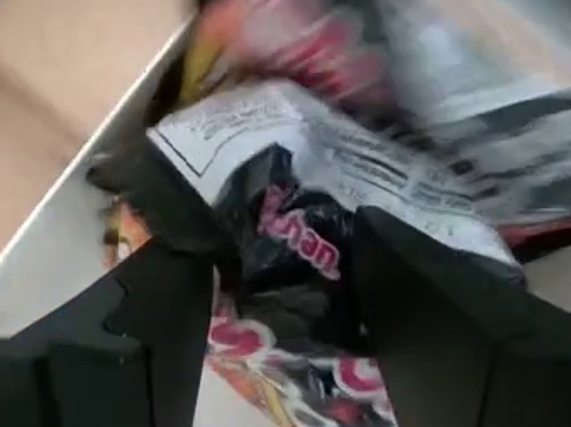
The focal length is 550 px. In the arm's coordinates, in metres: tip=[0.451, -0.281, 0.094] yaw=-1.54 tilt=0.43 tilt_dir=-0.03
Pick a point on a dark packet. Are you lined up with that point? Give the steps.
Dark packet: at (288, 244)
Where the gripper would land: (285, 231)
Gap right in the image: about -0.002 m
Gap up in the image: about 0.000 m
Image right, in the arm's axes = (cos(yaw), sin(yaw)) = (cos(-1.54), sin(-1.54)) = (0.031, -1.000)
Image up, in the arm's axes = (-sin(yaw), cos(yaw)) = (1.000, 0.031)
Move = gap right * image right + gap up * image up = -0.002 * (0.031, -1.000) + 0.000 * (1.000, 0.031) = (0.000, 0.002) m
Goal = tip + move = (0.451, -0.281) + (0.000, 0.002) = (0.451, -0.279) m
Length of the move = sqrt(0.000^2 + 0.002^2) = 0.002 m
Lined up (within 0.02 m)? 0.002 < 0.02, so yes
